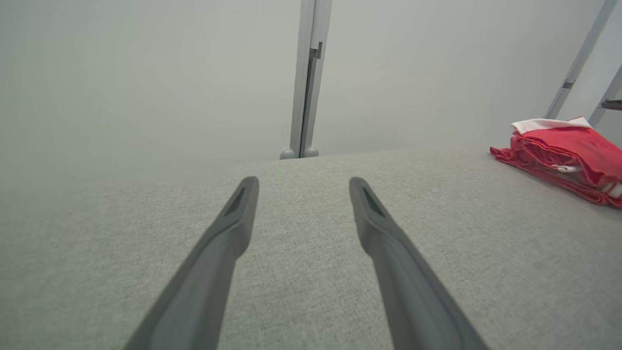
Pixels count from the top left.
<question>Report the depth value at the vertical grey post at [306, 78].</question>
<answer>Roughly 57.1 centimetres.</answer>
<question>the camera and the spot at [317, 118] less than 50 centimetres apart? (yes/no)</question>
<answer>No.</answer>
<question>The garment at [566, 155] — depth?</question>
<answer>30.6 centimetres or so.</answer>
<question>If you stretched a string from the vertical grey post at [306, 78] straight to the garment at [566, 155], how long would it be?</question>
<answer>48.6 centimetres</answer>
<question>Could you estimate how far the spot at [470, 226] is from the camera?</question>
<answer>22.4 centimetres or so.</answer>
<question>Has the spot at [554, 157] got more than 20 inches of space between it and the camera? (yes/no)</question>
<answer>No.</answer>
